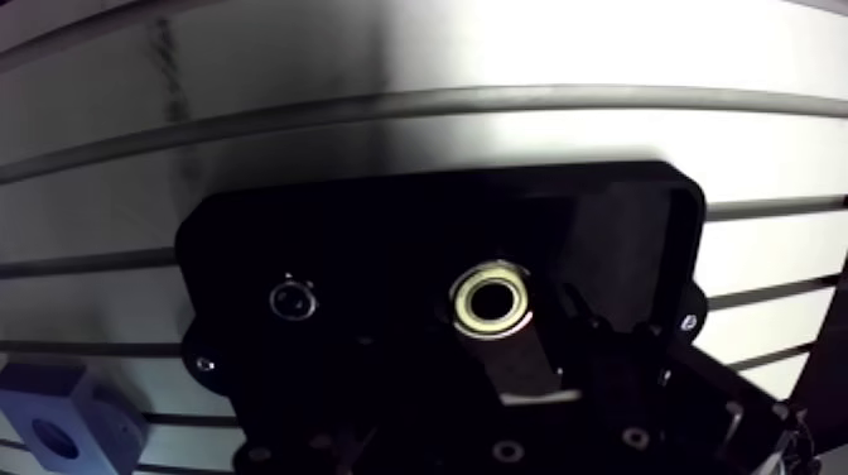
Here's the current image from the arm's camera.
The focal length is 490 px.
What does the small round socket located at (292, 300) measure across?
1.7 cm
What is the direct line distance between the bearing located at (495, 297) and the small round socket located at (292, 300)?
7.7 cm
